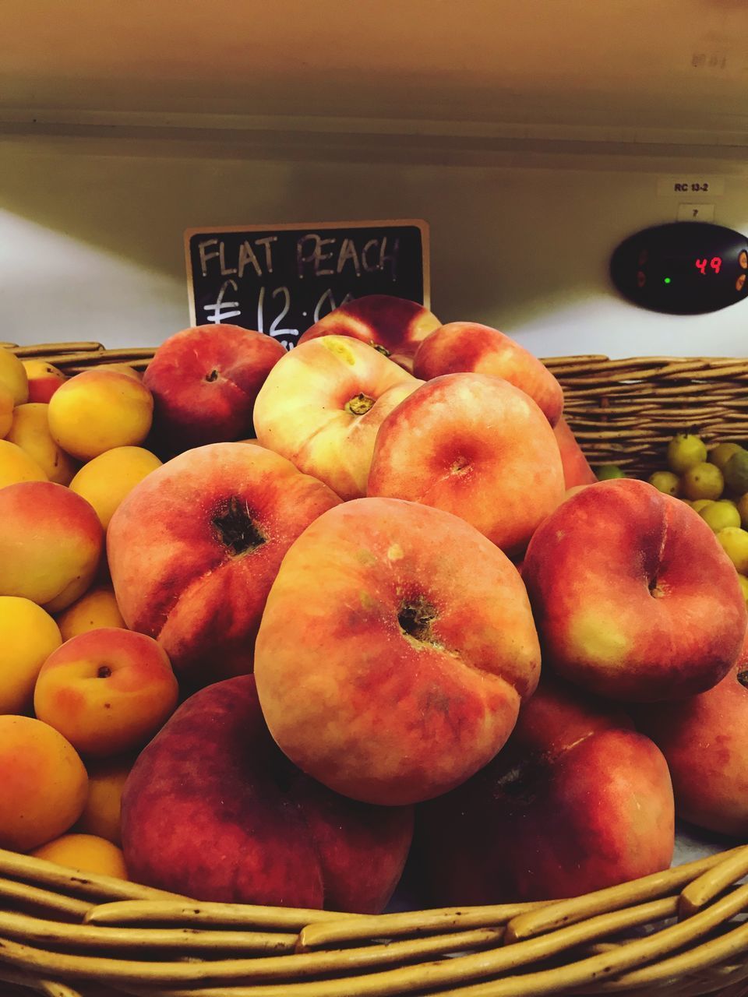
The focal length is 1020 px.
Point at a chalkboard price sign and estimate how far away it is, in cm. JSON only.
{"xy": [300, 271], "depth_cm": 52.3}
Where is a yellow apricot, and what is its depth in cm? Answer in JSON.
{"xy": [100, 413], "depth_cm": 37.5}
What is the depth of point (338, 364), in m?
0.363
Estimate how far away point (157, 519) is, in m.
0.314
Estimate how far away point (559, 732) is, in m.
0.281
